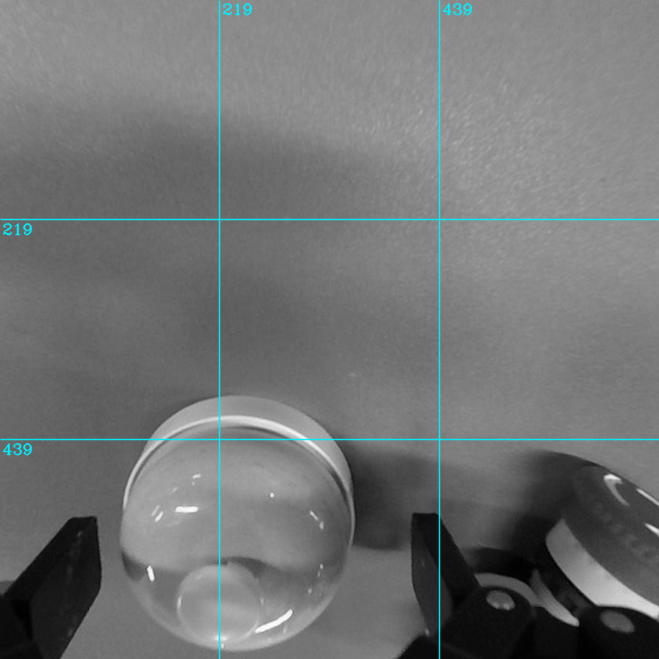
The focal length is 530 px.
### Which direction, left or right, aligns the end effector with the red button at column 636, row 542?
Right.

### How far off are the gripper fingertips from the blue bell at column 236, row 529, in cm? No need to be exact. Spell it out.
Five centimetres.

